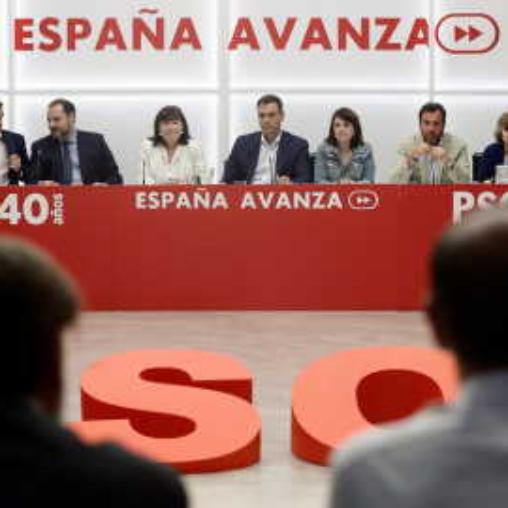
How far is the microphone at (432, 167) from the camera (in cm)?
931.2
